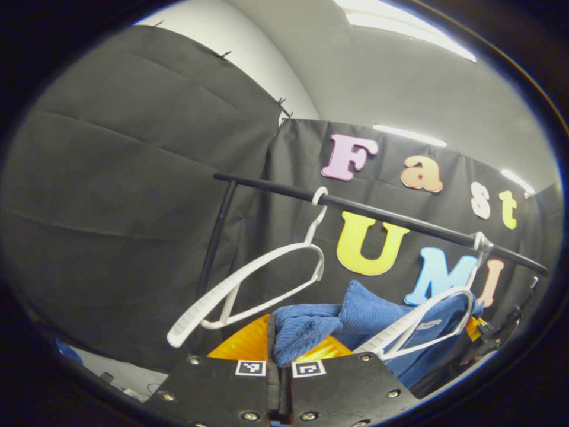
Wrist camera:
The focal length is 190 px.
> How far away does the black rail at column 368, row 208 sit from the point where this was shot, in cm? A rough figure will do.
around 24 cm
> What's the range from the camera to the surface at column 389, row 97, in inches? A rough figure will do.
around 70 in
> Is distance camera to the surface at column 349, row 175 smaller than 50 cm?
nope
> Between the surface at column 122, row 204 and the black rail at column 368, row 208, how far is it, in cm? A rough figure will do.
around 72 cm
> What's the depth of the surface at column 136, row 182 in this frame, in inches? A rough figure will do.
around 20 in
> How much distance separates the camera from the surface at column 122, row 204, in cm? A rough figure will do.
around 48 cm
